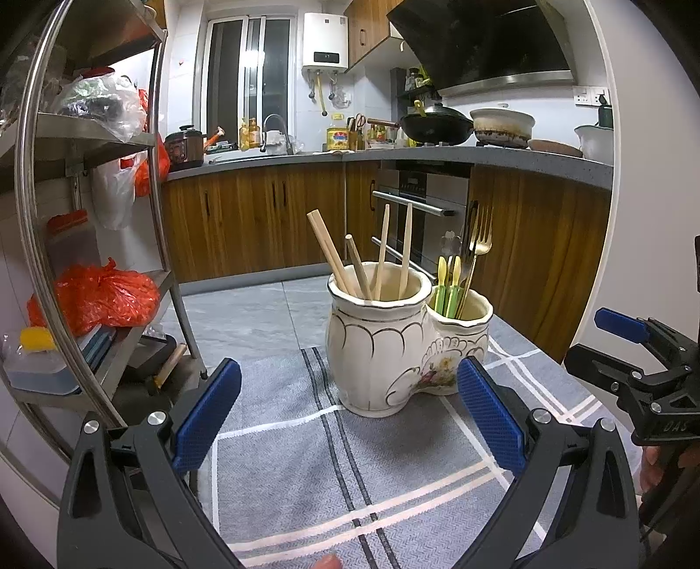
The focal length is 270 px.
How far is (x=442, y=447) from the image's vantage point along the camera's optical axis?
206 millimetres

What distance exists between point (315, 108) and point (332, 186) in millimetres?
829

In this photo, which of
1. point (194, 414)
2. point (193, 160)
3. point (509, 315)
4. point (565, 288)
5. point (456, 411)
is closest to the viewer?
point (194, 414)

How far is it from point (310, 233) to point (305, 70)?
1.339 m

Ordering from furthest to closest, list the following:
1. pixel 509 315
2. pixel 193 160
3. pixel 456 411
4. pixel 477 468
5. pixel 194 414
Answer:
pixel 193 160 > pixel 509 315 > pixel 456 411 > pixel 477 468 > pixel 194 414

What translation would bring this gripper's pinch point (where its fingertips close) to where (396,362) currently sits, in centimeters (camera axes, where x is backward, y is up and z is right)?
(-7.0, -2.3, 3.8)

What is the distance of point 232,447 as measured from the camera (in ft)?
0.659

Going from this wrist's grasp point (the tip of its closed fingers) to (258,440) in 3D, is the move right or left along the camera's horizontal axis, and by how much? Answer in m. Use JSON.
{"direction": "left", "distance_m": 0.082}

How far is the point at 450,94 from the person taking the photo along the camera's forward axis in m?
1.172

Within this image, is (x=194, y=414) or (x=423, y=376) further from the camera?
(x=423, y=376)

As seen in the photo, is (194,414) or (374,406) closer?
(194,414)

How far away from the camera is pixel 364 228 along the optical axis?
1.400 meters

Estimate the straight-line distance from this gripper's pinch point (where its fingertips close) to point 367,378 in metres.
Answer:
0.088

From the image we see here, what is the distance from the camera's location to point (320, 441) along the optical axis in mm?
217

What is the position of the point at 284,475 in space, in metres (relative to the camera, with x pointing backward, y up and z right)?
(-0.182, -0.158, -0.052)

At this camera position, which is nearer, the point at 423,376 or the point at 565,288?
the point at 423,376

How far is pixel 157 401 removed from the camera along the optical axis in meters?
0.535

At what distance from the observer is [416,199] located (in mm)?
881

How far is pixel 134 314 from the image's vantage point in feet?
1.416

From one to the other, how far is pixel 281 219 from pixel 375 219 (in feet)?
1.994

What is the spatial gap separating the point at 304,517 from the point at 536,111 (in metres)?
1.398

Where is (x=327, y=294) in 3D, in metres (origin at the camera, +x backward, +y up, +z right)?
(-1.574, -0.042, -0.110)

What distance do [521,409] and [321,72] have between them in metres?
2.325

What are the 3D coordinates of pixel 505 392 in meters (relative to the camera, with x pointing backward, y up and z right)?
(-0.074, -0.035, 0.053)

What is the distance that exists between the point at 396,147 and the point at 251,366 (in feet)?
5.535

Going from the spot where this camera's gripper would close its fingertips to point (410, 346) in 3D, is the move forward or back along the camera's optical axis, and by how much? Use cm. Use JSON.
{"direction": "forward", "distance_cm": 7.1}

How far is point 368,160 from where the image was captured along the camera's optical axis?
3.949 feet
